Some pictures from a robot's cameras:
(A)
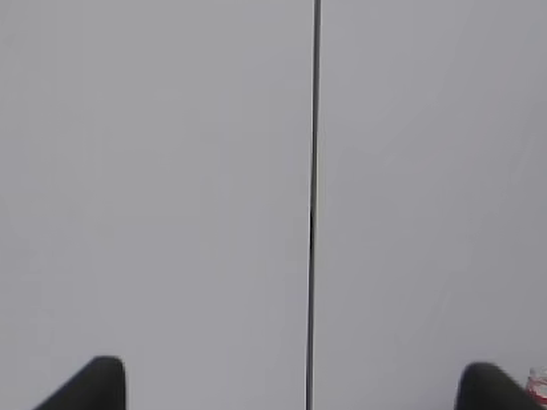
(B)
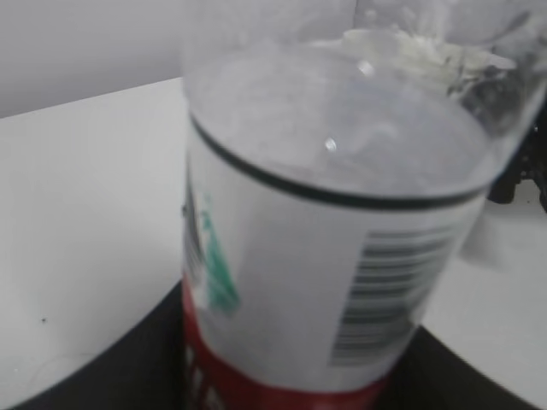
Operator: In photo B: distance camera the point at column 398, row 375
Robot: Approx. 3.4in.
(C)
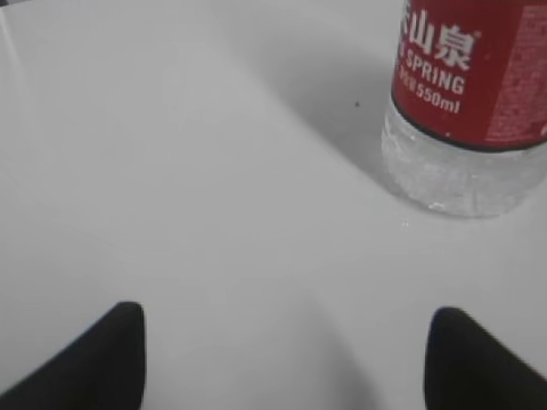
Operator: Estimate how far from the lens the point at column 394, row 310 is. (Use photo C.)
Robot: Approx. 6.3in.
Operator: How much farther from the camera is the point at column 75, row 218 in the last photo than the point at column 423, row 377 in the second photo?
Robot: 4.7in.
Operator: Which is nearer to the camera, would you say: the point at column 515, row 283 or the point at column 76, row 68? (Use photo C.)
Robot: The point at column 515, row 283.
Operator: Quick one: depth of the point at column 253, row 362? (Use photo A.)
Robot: Approx. 25.2in.
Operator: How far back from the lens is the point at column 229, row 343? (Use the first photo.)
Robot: Approx. 24.9in.
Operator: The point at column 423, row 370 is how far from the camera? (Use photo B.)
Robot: Approx. 3.1in.
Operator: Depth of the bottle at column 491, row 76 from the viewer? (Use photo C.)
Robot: Approx. 5.6in.
